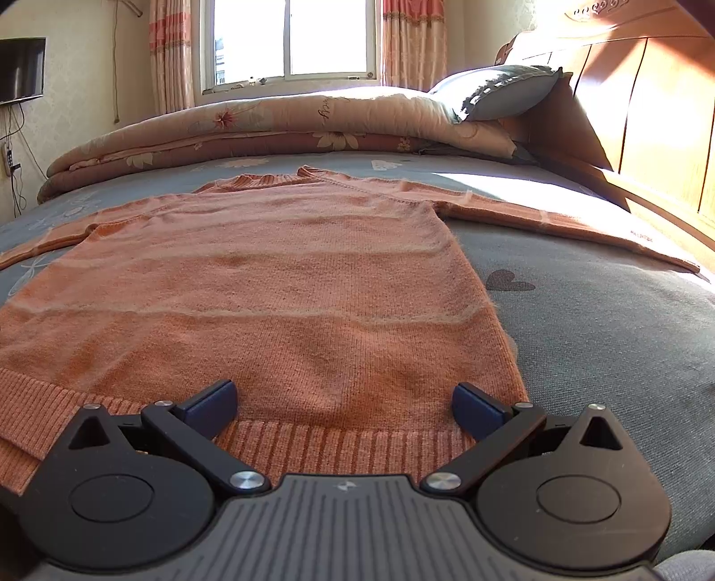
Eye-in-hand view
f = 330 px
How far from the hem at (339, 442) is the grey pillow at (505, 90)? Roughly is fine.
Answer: approximately 1035 mm
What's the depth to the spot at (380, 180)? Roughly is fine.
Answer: approximately 515 mm
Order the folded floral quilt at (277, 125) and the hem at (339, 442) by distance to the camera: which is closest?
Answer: the hem
